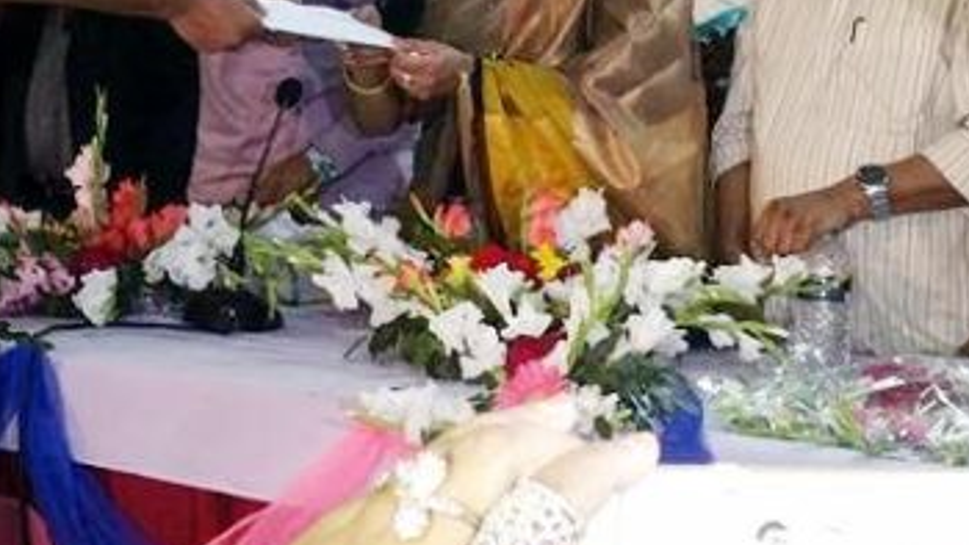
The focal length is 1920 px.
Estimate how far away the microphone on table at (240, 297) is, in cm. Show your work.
Opposite edges: (281, 79), (256, 332)
True span ≈ 31.9 cm
Apparent span = √((281 - 256)² + (332 - 79)²) = 254 px
Distance = focal length × true span / apparent span = 1920 × 31.9 / 254 = 241.1 cm
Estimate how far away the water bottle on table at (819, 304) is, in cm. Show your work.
Opposite edges: (819, 255), (819, 365)
True span ≈ 12.2 cm
Apparent span = 365 - 255 = 110 px
Distance = focal length × true span / apparent span = 1920 × 12.2 / 110 = 212.9 cm
